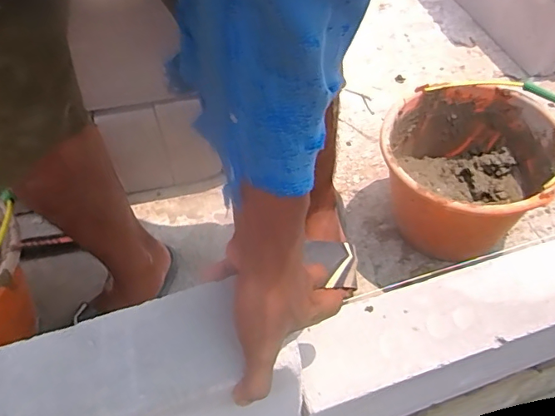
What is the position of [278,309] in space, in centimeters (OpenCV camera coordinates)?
(0.1, 7.4, 35.1)

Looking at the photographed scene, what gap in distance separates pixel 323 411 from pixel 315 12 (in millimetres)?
391

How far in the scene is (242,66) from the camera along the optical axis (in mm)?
265

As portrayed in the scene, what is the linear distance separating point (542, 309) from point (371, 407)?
230 millimetres

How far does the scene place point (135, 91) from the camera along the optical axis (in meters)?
0.74

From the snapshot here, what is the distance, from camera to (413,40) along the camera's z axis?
4.204 ft

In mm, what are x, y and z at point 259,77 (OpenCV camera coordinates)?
(-10, -73, 265)

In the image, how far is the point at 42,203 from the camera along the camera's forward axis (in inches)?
22.91

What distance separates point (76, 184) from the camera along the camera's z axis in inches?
22.40

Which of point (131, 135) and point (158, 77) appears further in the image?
point (131, 135)

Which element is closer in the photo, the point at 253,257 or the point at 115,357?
the point at 253,257

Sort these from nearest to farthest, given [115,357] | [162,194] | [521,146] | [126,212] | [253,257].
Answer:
[253,257], [115,357], [126,212], [521,146], [162,194]

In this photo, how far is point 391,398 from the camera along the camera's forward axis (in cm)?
54.2

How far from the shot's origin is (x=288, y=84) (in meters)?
0.27

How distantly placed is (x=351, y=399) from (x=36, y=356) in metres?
0.29

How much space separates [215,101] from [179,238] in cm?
62.2

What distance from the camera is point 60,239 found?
880 millimetres

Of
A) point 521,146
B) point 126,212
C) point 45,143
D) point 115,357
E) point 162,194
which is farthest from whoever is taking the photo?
point 162,194

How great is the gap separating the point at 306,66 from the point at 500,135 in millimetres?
711

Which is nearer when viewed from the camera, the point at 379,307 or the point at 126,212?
the point at 379,307

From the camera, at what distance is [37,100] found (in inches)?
18.51

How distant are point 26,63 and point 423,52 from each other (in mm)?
1071

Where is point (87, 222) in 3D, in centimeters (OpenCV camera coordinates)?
(-23.9, 1.8, 61.7)
